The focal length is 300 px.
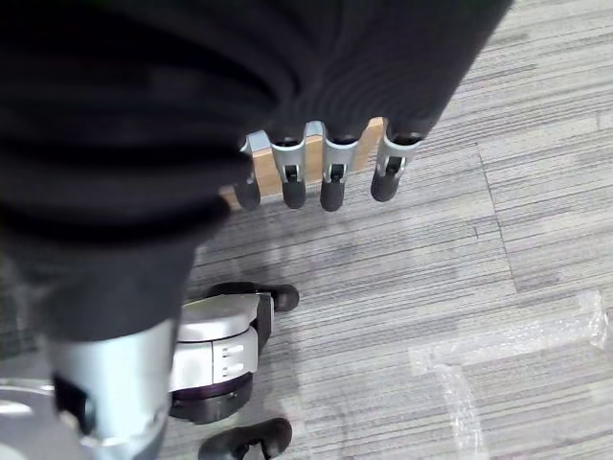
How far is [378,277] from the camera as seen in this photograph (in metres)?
0.610

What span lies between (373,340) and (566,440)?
409 millimetres

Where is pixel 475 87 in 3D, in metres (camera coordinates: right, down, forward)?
(0.358, -0.307, 0.591)

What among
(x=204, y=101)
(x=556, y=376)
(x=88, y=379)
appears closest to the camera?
(x=204, y=101)

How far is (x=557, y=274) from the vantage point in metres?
0.589

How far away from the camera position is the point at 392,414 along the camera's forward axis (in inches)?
23.59

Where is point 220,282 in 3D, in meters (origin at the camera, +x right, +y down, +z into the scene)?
(-0.144, 0.075, 0.605)

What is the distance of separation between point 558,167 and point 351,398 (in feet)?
2.004

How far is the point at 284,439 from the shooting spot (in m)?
0.582

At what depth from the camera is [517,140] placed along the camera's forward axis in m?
0.593

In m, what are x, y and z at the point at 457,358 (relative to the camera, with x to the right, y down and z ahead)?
(0.325, 0.225, 0.597)

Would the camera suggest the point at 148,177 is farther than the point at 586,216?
No

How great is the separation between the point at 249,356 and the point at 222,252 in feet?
1.060

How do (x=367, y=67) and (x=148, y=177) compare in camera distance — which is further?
(x=367, y=67)

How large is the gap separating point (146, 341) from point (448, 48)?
99 mm

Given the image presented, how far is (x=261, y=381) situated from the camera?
23.94 inches

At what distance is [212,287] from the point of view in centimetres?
60.7

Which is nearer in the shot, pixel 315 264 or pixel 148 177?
pixel 148 177

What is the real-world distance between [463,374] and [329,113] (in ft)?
2.184

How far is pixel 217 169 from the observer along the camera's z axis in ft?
0.198

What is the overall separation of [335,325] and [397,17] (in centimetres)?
58.9

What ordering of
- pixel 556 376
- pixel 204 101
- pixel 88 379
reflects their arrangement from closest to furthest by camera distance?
pixel 204 101 → pixel 88 379 → pixel 556 376

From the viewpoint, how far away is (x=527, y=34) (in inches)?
23.18
